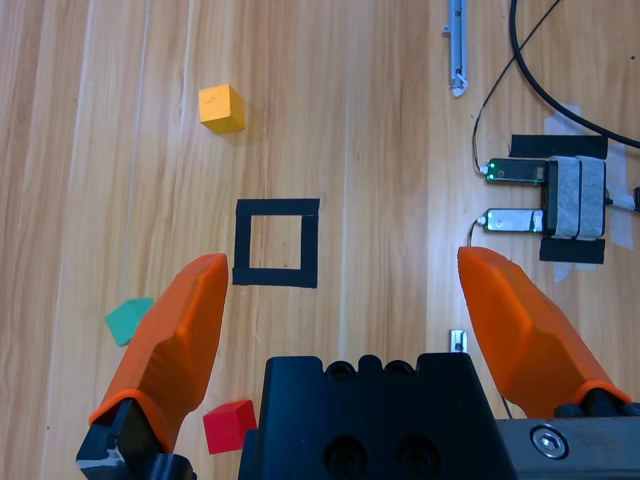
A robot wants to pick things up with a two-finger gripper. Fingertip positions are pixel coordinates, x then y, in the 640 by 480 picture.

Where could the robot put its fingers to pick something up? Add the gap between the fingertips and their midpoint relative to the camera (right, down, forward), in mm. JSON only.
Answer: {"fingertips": [[196, 128], [258, 111]], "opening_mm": 83, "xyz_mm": [-113, -151, 480]}

